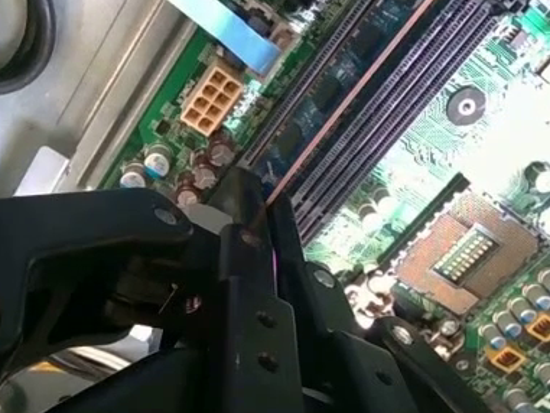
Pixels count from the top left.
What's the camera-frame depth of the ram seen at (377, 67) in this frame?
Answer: I'd say 16.4 centimetres.
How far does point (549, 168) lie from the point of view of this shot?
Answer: 19.1 centimetres.
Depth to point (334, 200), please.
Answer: It's roughly 18.3 centimetres from the lens.
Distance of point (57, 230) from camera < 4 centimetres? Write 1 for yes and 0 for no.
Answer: 0
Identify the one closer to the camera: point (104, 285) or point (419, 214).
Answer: It looks like point (104, 285) is nearer.
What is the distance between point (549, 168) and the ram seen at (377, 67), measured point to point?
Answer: approx 7.1 centimetres
